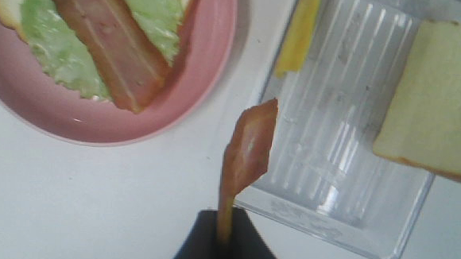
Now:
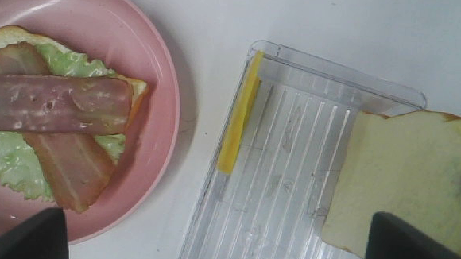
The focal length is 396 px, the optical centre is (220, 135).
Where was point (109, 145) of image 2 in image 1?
[163, 46]
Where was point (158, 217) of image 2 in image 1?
[208, 125]
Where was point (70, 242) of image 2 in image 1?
[124, 143]
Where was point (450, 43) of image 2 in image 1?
out of view
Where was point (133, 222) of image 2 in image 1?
[183, 130]
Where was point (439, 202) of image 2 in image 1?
out of view
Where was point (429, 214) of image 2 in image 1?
out of view
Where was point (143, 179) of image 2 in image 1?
[195, 86]
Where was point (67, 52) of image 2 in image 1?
out of view
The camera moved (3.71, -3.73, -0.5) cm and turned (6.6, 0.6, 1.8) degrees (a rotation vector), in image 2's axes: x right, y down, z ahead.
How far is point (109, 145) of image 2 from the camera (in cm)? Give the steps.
Same point in image 1: (163, 46)
Lens distortion: small
With the camera's turn undone = (163, 46) rotated by (-6.6, -0.6, -1.8) degrees = (158, 95)
Parallax in y = 95 − 145 = -50 px
Pixels from centre = 95 − 135 = -40 px
Depth = (focal length × move down − pixels from centre × move ahead) ÷ parallax = (396 × (-3.73) − (-40) × (-0.5)) ÷ (-50) = (-1477.08 − 20) ÷ (-50) = -1497.08 ÷ (-50) = 29.9 cm
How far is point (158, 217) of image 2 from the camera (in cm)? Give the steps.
Same point in image 1: (208, 125)
Lens distortion: small
With the camera's turn undone = (208, 125) rotated by (-6.6, -0.6, -1.8) degrees = (204, 171)
Parallax in x = 204 − 158 = 46 px
Pixels from centre = 204 − 220 = -16 px
Depth = (focal length × move right − pixels from centre × move ahead) ÷ parallax = (396 × 3.71 − (-16) × (-0.5)) ÷ 46 = (1469.16 − 8) ÷ 46 = 1461.16 ÷ 46 = 31.8 cm
